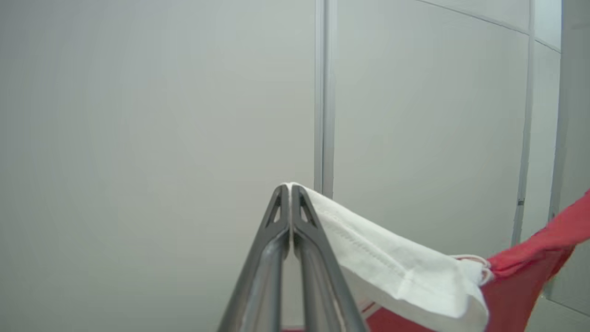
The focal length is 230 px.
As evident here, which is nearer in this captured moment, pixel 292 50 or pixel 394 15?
pixel 292 50

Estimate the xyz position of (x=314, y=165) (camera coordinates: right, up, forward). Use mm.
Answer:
(64, -16, 674)

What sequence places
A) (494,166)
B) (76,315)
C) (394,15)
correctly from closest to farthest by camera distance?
(76,315)
(394,15)
(494,166)

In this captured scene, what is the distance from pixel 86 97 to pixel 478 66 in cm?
128.3

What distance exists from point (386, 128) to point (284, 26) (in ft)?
1.463

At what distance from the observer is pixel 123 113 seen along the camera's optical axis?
1.678ft

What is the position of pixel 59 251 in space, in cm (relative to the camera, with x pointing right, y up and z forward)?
(-51.0, -20.0, 47.1)

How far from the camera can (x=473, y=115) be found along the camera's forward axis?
87.6 centimetres

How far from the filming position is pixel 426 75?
2.605 feet

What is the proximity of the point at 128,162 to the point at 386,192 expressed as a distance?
2.431 ft

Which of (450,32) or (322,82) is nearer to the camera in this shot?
(322,82)

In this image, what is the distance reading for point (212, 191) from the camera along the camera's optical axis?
580 millimetres

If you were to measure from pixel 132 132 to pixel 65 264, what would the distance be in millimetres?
326

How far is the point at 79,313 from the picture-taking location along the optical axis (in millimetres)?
486

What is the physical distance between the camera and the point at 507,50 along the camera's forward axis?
3.047 feet

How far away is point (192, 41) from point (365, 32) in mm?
512

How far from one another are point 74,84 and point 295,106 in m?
0.513

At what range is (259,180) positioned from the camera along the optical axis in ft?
2.032

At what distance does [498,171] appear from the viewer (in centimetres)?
93.8

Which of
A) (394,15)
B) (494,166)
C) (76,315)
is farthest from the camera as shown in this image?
(494,166)

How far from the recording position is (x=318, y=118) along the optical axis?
2.202 ft

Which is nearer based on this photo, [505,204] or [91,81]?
[91,81]

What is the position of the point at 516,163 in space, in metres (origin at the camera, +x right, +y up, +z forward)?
(1.008, -0.017, 0.977)
